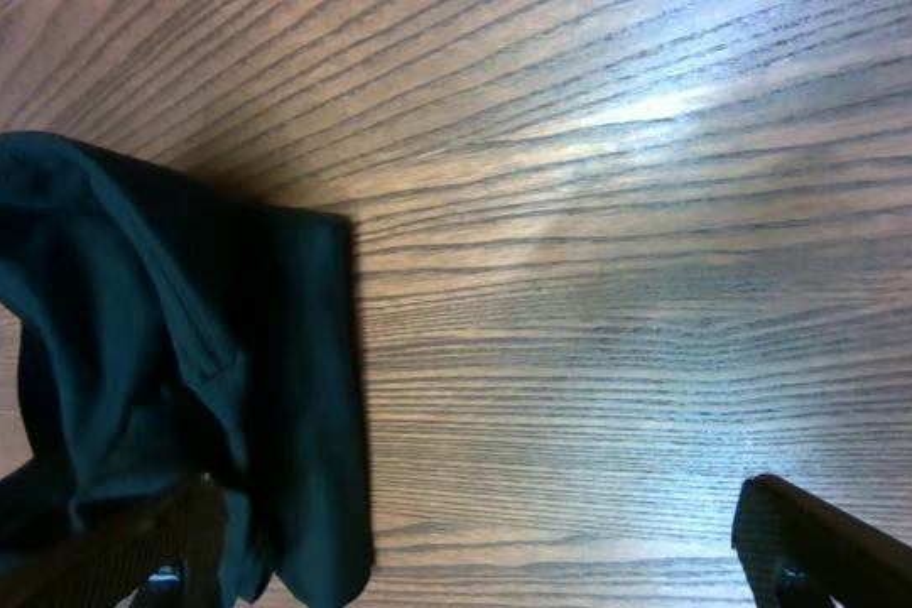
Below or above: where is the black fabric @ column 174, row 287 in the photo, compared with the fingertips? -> The black fabric @ column 174, row 287 appears above the fingertips in the photo.
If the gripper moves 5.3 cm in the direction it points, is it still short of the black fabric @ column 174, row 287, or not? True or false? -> true
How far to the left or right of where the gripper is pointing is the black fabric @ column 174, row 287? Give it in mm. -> For the black fabric @ column 174, row 287: 104 mm left.
